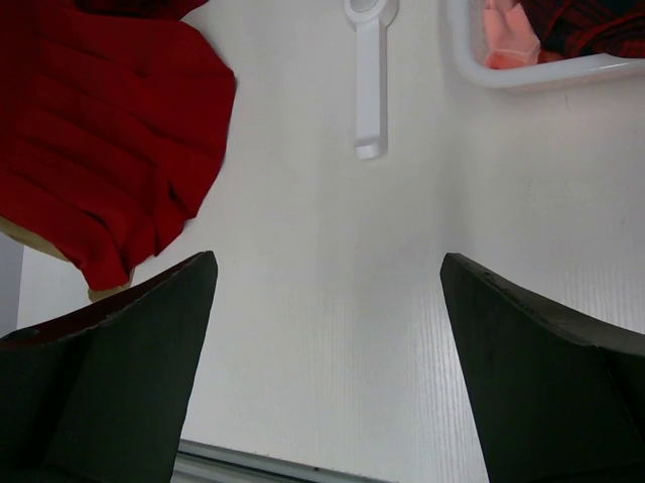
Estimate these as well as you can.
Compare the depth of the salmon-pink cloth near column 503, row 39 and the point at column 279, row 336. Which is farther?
point at column 279, row 336
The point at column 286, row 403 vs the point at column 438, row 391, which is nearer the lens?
point at column 438, row 391
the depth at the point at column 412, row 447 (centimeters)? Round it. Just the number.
39
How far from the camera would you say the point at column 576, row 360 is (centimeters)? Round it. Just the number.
7
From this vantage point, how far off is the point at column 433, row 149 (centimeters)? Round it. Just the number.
45
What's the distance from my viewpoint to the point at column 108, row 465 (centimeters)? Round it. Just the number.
8
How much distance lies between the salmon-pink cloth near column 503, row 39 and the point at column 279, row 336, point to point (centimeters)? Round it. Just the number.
40
